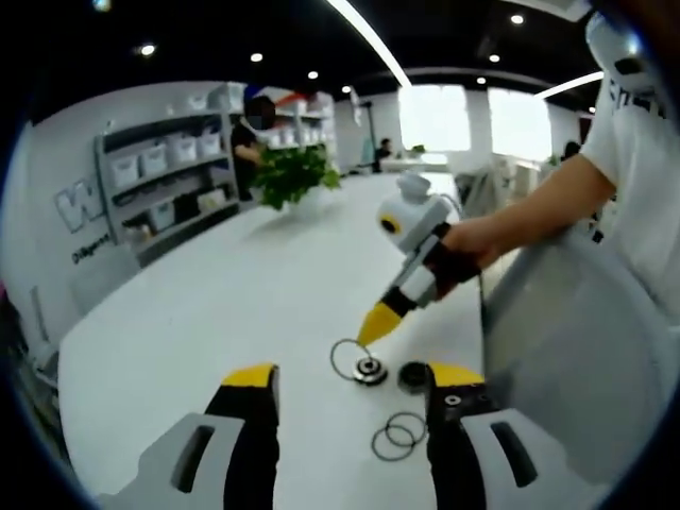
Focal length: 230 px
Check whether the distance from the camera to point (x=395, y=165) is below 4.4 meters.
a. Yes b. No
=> a
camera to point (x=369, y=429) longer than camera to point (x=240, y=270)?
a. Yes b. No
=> b
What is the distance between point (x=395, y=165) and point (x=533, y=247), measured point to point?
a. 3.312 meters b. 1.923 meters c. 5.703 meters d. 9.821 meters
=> a
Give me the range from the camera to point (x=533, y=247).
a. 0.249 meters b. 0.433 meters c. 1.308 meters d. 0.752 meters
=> a
